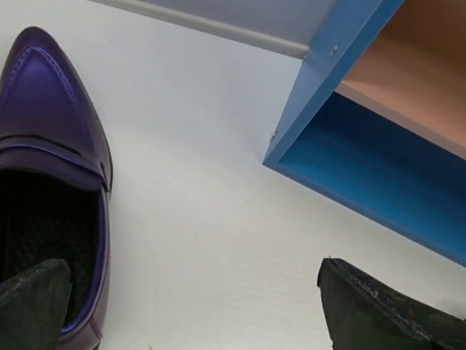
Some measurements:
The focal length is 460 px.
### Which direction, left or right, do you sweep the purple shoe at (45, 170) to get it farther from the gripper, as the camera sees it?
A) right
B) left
B

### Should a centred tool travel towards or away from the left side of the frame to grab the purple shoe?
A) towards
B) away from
A

